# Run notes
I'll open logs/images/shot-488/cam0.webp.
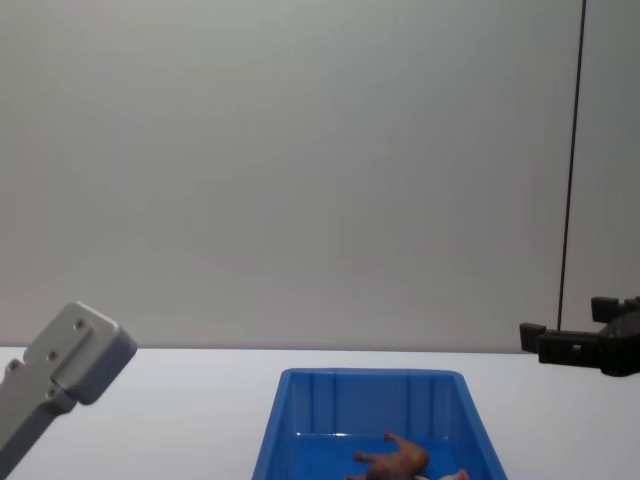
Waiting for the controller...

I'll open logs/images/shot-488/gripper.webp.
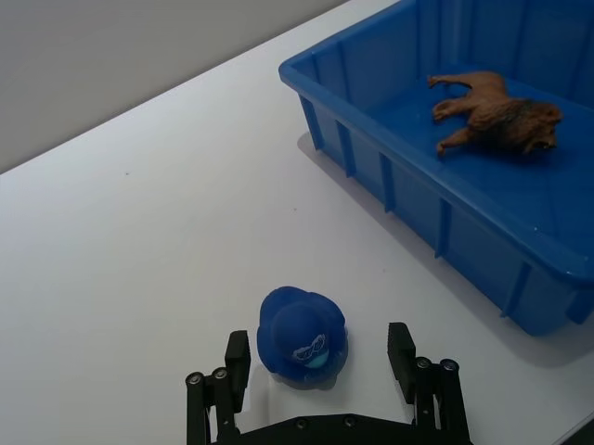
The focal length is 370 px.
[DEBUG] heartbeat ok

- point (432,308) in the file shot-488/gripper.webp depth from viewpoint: 19.0cm
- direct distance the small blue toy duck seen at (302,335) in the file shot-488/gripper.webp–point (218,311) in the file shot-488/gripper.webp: 8.2cm
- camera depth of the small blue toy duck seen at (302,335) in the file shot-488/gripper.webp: 15.3cm
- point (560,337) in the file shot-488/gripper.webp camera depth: 16.7cm
